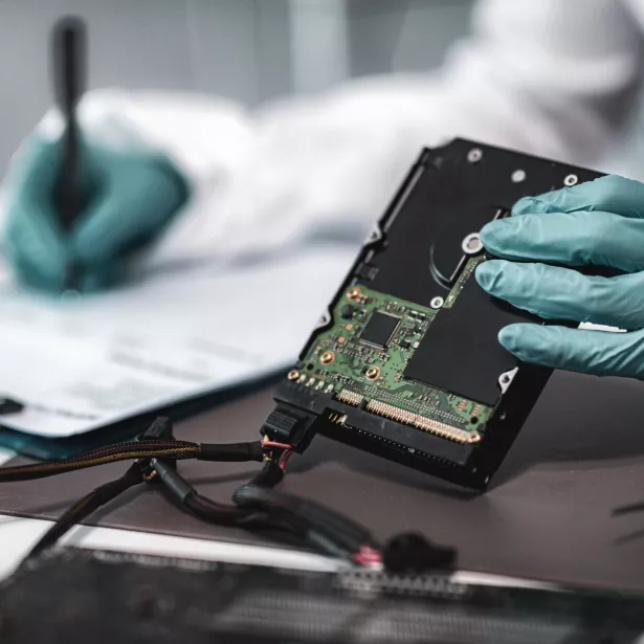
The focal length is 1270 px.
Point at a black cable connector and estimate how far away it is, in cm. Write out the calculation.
Position in the image: (417, 554)
Endpoints: (382, 553), (456, 557)
Size in the image = √((456 - 382)² + (557 - 553)²) = 74 px
Real size ≈ 2.5 cm
Distance = focal length × real size / size in the image = 1270 × 2.5 / 74 = 42.9 cm
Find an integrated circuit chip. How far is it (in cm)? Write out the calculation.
Position in the image: (379, 329)
Endpoints: (362, 341), (394, 315)
Size in the image = √((394 - 362)² + (341 - 315)²) = 41 px
Real size ≈ 1.7 cm
Distance = focal length × real size / size in the image = 1270 × 1.7 / 41 = 52.7 cm
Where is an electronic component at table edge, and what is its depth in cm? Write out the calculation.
Position in the image: (426, 326)
Endpoints: (392, 458), (480, 147)
Size in the image = √((480 - 392)² + (458 - 147)²) = 323 px
Real size ≈ 13.3 cm
Distance = focal length × real size / size in the image = 1270 × 13.3 / 323 = 52.3 cm
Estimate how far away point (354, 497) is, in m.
0.50
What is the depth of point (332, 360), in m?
0.53
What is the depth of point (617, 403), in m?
0.58
